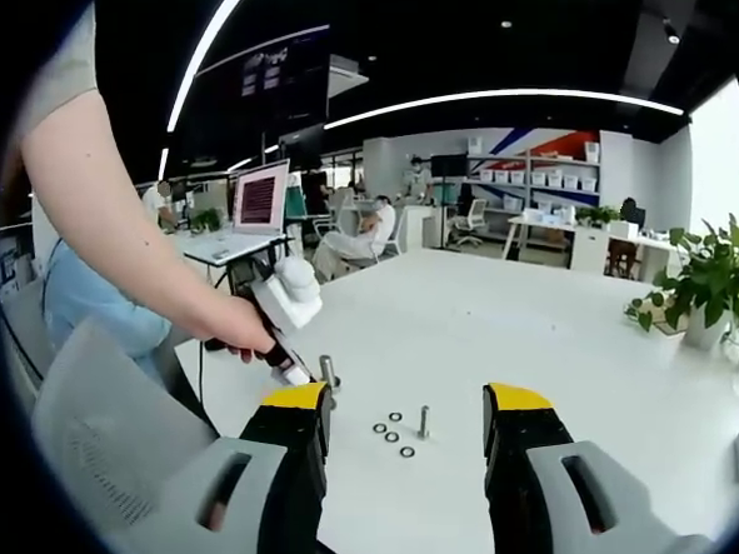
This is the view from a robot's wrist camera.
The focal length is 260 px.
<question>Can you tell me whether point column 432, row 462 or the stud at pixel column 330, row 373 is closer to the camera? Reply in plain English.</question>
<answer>In this photo, of point column 432, row 462 and the stud at pixel column 330, row 373, the one closer to the camera is point column 432, row 462.</answer>
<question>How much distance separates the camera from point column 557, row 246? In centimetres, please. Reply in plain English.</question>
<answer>Relative to the camera, point column 557, row 246 sits at a depth of 391.0cm.</answer>
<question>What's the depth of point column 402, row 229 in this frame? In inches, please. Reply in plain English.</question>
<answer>Point column 402, row 229 appears at a camera distance of 148.2in.</answer>
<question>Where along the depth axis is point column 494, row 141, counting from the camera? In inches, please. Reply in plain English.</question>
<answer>In this image, the depth of point column 494, row 141 is roughly 183.3in.</answer>
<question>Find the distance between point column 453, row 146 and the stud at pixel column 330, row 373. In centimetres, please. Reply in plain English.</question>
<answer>Measured point to point, point column 453, row 146 and the stud at pixel column 330, row 373 are 603.5cm apart.</answer>
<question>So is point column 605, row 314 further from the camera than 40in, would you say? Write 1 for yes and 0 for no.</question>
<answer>0</answer>
